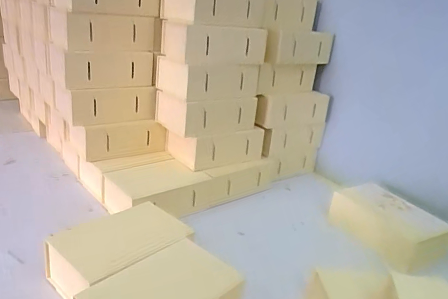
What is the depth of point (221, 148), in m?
0.720
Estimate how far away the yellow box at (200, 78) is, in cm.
72.1
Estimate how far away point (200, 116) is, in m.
0.700
